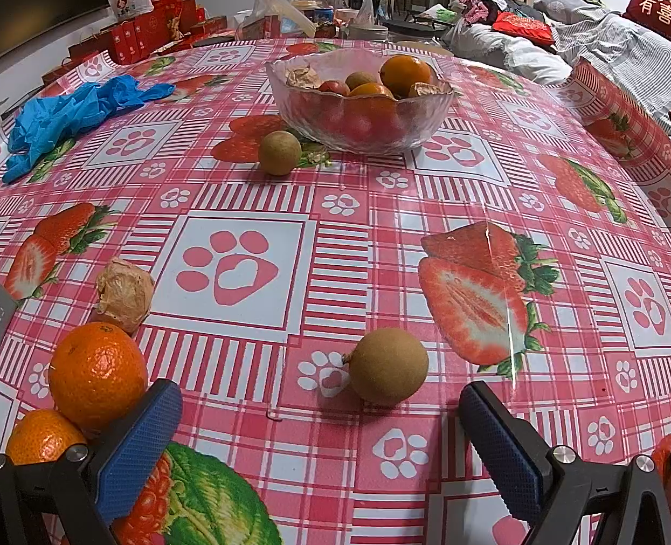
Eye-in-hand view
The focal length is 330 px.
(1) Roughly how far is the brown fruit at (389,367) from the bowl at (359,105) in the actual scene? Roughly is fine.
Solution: The distance from the brown fruit at (389,367) to the bowl at (359,105) is 5 inches.
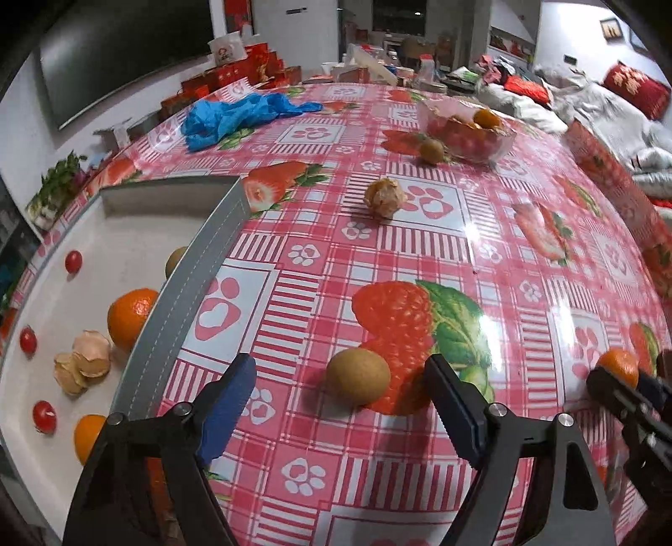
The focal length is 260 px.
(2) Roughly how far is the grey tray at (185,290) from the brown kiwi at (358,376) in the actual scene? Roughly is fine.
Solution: The distance from the grey tray at (185,290) to the brown kiwi at (358,376) is 4 inches.
